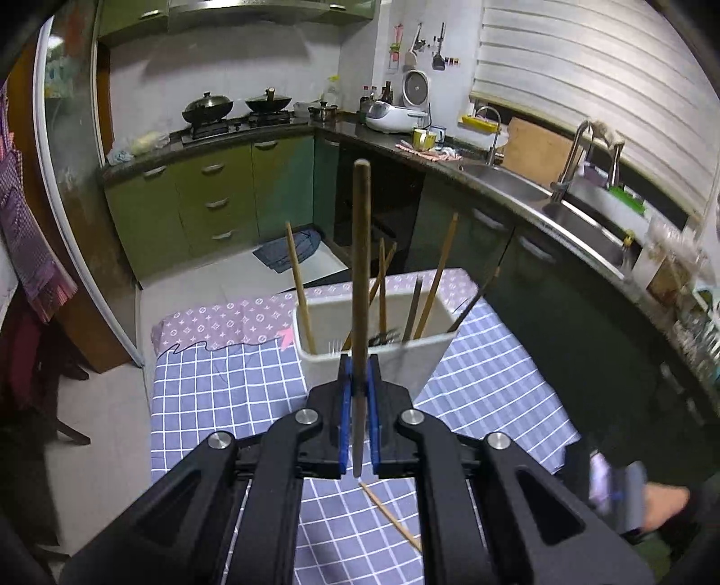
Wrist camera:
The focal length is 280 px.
The camera sees point (460, 299) at a depth of 51 cm.
Point (380, 84) is at a depth of 150 cm.
Between point (323, 378) and point (464, 92), the lens is nearest to point (323, 378).
The estimated depth of point (142, 156) from the camera is 104 cm.
